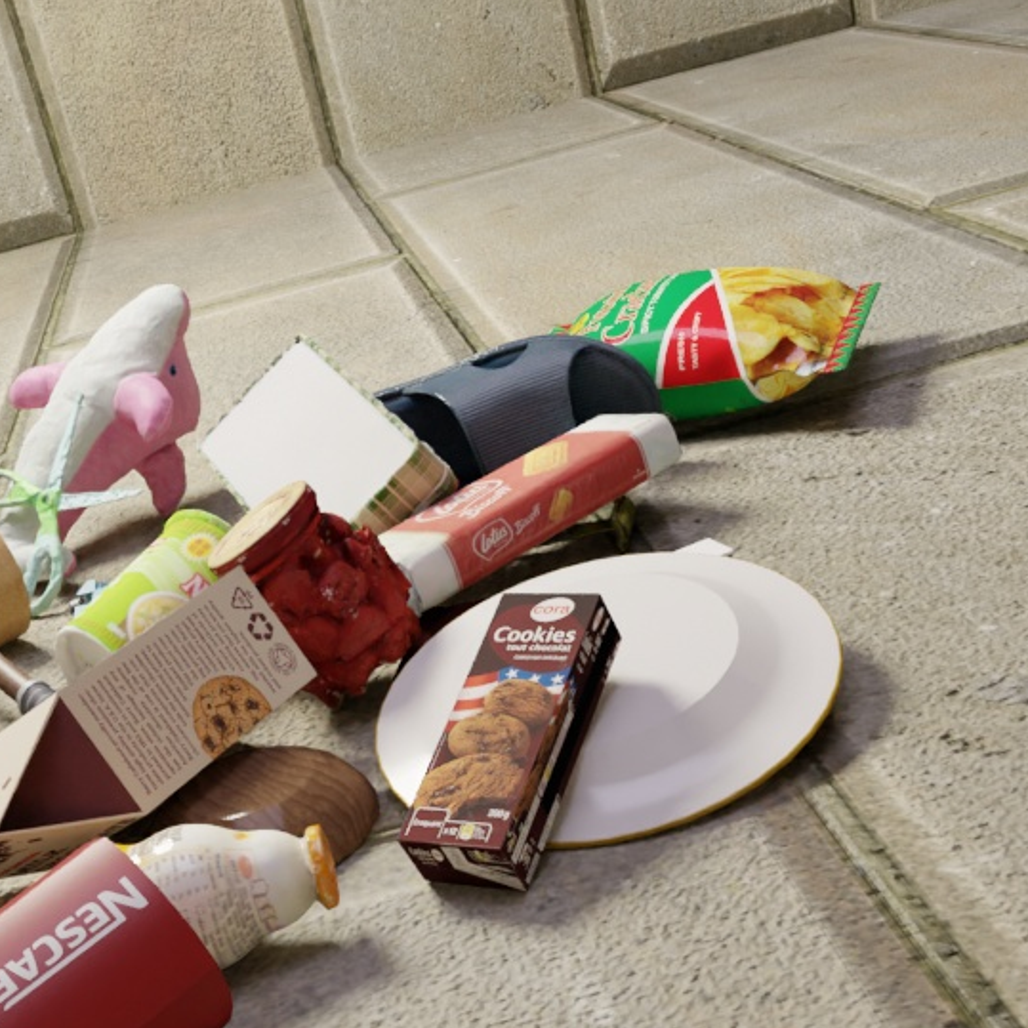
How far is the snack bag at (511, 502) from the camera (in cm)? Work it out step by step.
Edge pixels: (404, 573), (670, 421)
Actual span ≈ 18.4 cm
Span in the image = √((670 - 404)² + (573 - 421)²) = 306 px
Focal length ≈ 1750 px
Depth = focal length · actual span / span in the image = 1750 · 18.4 / 306 = 105.2 cm
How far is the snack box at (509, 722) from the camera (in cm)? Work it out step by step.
Edge pixels: (562, 594), (456, 882)
Actual span ≈ 13.7 cm
Span in the image = √((562 - 456)² + (882 - 594)²) = 307 px
Depth = focal length · actual span / span in the image = 1750 · 13.7 / 307 = 78.1 cm
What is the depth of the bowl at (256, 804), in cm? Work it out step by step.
Edge pixels: (157, 807), (370, 833)
Actual span ≈ 10.2 cm
Span in the image = √((370 - 157)² + (833 - 807)²) = 215 px
Depth = focal length · actual span / span in the image = 1750 · 10.2 / 215 = 83.0 cm
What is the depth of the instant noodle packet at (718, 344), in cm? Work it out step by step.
Edge pixels: (596, 340), (878, 284)
Actual span ≈ 20.8 cm
Span in the image = √((878 - 596)² + (340 - 284)²) = 288 px
Depth = focal length · actual span / span in the image = 1750 · 20.8 / 288 = 126.4 cm
